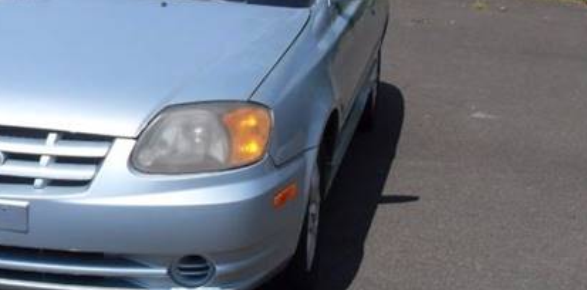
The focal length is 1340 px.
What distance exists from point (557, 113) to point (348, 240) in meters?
3.07

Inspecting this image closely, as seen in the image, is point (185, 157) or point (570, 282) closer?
point (185, 157)

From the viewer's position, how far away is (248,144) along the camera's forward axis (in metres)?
4.45

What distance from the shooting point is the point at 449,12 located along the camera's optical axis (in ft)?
39.6

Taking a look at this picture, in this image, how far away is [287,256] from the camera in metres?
4.71

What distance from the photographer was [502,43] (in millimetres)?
10821

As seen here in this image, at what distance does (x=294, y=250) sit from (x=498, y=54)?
5.86 m

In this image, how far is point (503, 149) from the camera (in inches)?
301

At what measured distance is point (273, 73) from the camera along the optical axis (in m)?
4.80

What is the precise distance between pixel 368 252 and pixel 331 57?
90cm

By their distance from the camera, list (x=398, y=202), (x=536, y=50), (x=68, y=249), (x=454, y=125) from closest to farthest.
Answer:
(x=68, y=249), (x=398, y=202), (x=454, y=125), (x=536, y=50)

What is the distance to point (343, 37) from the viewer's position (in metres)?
5.82

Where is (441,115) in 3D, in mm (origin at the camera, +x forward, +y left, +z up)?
(8393, -919, 182)

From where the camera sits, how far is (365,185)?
6.84 meters

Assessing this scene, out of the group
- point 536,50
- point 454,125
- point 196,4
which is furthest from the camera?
point 536,50

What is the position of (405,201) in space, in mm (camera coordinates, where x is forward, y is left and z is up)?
(6425, -535, -268)

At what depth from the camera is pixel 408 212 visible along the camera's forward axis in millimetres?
6414

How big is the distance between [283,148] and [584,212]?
245 cm

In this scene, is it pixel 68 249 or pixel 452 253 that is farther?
pixel 452 253

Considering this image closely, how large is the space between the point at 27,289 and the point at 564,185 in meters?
3.49

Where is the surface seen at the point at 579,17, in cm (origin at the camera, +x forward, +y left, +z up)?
(1204, -254, 113)

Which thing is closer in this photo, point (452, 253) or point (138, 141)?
point (138, 141)

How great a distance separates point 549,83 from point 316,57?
4.54 meters
